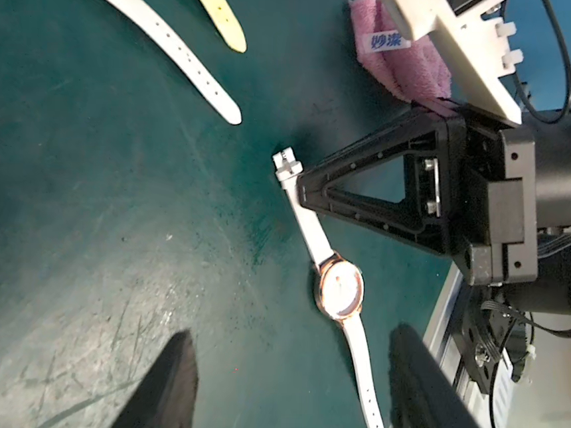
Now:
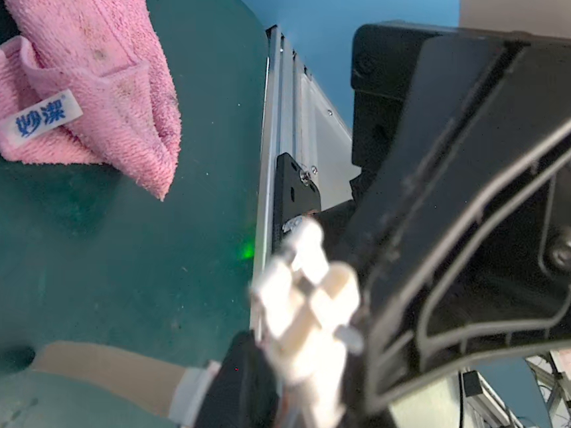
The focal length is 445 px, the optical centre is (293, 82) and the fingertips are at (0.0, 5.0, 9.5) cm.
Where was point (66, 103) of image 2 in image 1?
[402, 37]
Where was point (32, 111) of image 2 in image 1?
[382, 35]
